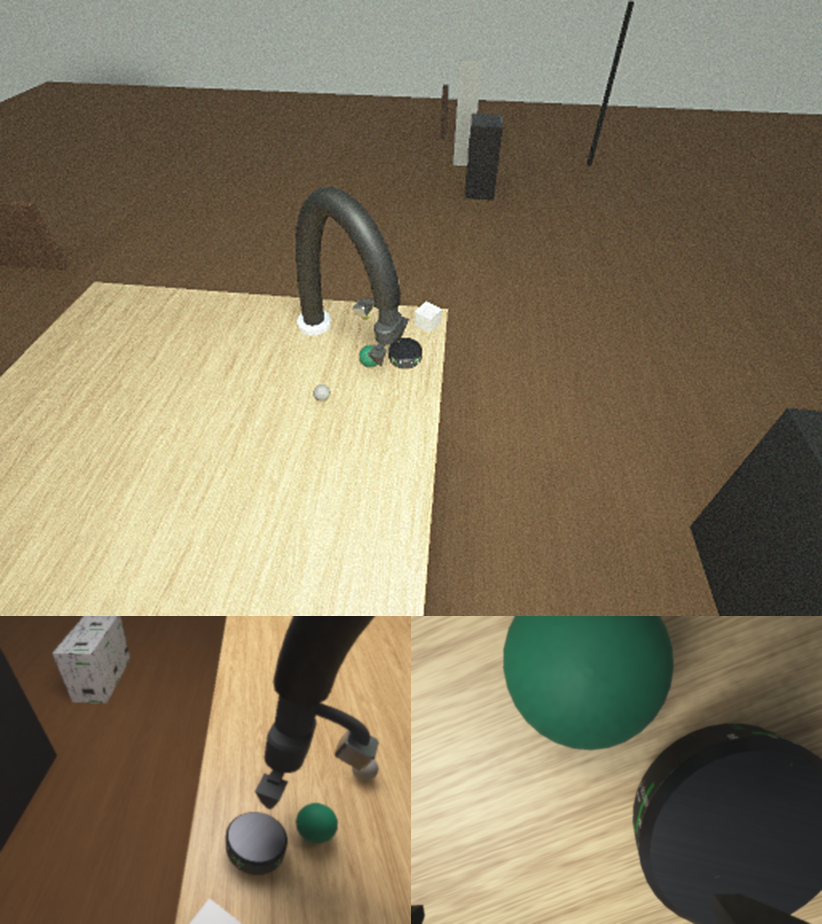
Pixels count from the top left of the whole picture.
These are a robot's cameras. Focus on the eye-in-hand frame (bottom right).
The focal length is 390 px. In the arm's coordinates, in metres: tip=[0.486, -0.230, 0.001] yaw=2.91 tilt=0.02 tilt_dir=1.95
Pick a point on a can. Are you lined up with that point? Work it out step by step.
Can: pixel (731, 820)
Where the gripper would land: (580, 801)
Error right in the picture ~ 0.058 m
Error up in the picture ~ 0.006 m (as if seen from straight overhead; perspective puts the point's pixel below the landing spot)
Picture right, in the arm's axes = (cos(yaw), sin(yaw)) = (cos(2.91), sin(2.91)) = (-0.973, 0.230)
Picture up, in the arm's axes = (-sin(yaw), cos(yaw)) = (-0.230, -0.973)
Move = error right * picture right + error up * picture up = 0.058 * (-0.973, 0.230) + 0.006 * (-0.230, -0.973) = (-0.058, 0.008) m
Target = tip + move = (0.486, -0.230) + (-0.058, 0.008) = (0.428, -0.222) m
Length of the move = sqrt((-0.058)**2 + 0.008**2) = 0.059 m
Lined up (within 0.02 m)? 0.059 >= 0.02, so no
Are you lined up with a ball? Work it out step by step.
Ball: pixel (588, 676)
Where the gripper would land: (580, 801)
Error right in the picture ~ 0.007 m
Error up in the picture ~ 0.061 m
Picture right, in the arm's axes = (cos(yaw), sin(yaw)) = (cos(2.91), sin(2.91)) = (-0.973, 0.230)
Picture up, in the arm's axes = (-sin(yaw), cos(yaw)) = (-0.230, -0.973)
Move = error right * picture right + error up * picture up = 0.007 * (-0.973, 0.230) + 0.061 * (-0.230, -0.973) = (-0.021, -0.058) m
Target = tip + move = (0.486, -0.230) + (-0.021, -0.058) = (0.465, -0.288) m
Length of the move = sqrt((-0.021)**2 + (-0.058)**2) = 0.062 m
Lined up (within 0.02 m)? 0.062 >= 0.02, so no
